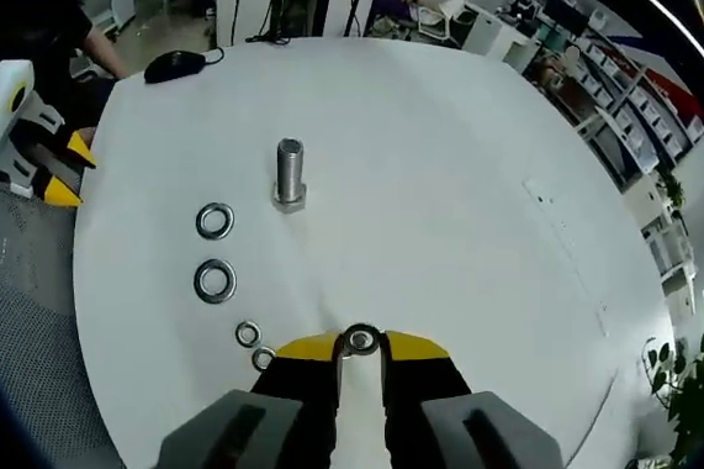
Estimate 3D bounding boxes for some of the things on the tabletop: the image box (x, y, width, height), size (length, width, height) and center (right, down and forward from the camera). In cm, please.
metal bolt: [274, 138, 33, 76], [2.6, 2.1, 6.7], [-4.8, -4.1, 19.8] cm

